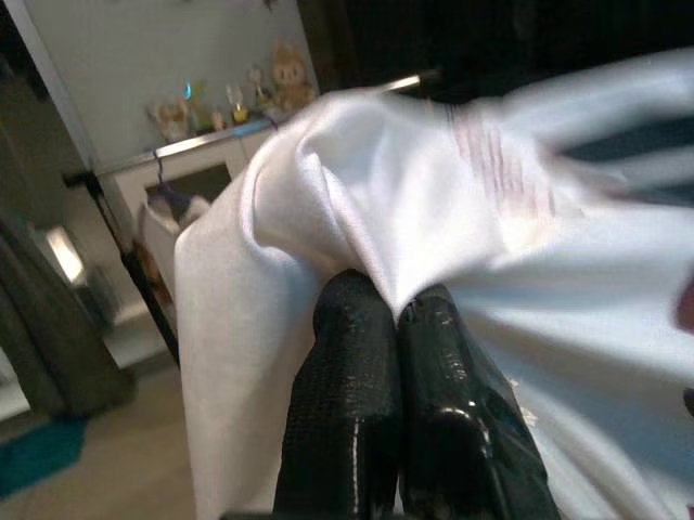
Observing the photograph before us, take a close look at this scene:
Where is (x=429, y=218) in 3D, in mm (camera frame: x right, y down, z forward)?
(19, -10, 104)

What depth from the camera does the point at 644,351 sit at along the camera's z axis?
3.88 inches

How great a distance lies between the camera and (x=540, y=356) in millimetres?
101

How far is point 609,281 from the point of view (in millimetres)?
109

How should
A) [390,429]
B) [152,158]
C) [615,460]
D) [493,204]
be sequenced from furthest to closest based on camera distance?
1. [152,158]
2. [493,204]
3. [615,460]
4. [390,429]

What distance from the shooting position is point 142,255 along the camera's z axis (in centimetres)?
91.5

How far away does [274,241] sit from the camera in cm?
9.8

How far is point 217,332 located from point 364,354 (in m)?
0.052

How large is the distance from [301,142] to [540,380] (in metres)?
0.077

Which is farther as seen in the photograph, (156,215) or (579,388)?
(156,215)

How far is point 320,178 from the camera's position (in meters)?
0.090

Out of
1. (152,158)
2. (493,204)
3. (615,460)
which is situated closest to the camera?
(615,460)

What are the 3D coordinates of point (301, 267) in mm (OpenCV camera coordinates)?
(-11, 2, 97)

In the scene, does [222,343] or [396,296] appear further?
[222,343]

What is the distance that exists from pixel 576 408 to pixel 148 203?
3.003 ft

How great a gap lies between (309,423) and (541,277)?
7.1cm

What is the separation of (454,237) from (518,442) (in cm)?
5.1

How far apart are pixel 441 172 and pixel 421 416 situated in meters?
0.078

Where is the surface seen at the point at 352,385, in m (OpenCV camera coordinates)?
(0.000, 0.018, 0.062)

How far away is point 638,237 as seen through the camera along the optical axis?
11.6cm

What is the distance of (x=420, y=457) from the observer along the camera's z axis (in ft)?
0.200

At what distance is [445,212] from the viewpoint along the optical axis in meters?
0.108

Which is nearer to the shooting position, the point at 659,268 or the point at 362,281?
the point at 362,281
